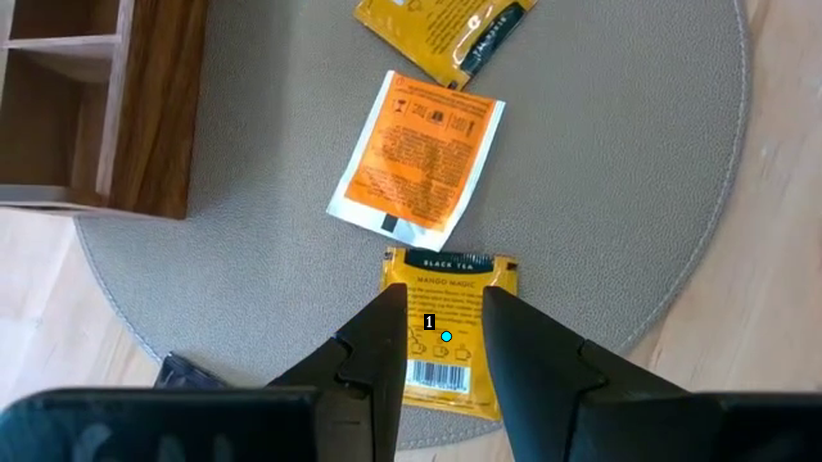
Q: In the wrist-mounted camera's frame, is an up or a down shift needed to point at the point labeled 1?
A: down
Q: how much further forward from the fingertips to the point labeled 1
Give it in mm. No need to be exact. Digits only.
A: 76
